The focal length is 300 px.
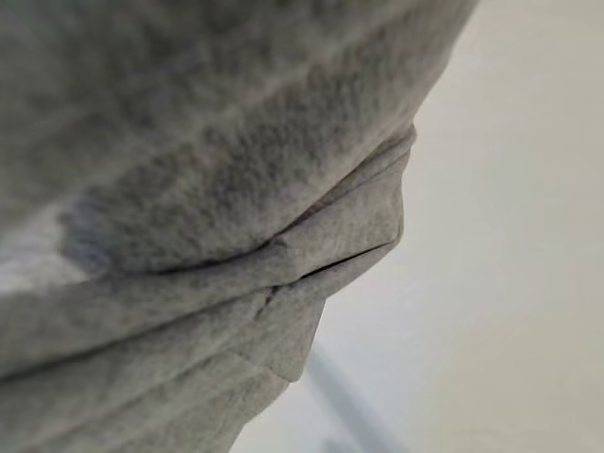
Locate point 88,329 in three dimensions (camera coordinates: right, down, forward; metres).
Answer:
(-0.035, 0.016, 0.053)

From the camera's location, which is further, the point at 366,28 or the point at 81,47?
the point at 366,28

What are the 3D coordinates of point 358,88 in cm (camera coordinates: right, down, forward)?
(1.7, -3.6, 7.1)

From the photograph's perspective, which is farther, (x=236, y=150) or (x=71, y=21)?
(x=236, y=150)

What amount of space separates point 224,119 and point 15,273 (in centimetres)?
4.4

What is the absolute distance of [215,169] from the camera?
0.206 feet

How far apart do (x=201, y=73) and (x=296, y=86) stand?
21 millimetres

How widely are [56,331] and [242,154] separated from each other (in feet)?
0.15

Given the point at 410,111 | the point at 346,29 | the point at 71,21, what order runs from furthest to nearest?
the point at 410,111 > the point at 346,29 > the point at 71,21

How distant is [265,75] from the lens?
58 millimetres

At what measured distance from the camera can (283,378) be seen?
0.11 metres

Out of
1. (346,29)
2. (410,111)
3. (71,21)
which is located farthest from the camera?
(410,111)

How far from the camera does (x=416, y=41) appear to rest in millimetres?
67

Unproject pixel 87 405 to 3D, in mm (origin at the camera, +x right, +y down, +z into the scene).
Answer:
(-36, 30, 54)

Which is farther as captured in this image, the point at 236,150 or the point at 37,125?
the point at 236,150

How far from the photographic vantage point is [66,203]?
0.05 metres

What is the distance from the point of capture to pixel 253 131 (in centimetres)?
6.4

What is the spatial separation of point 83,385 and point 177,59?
0.190ft

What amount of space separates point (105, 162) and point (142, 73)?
0.050 feet

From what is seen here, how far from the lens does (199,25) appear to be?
4.8 centimetres

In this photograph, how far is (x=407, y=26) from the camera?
0.07m

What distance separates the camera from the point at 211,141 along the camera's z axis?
0.06 m
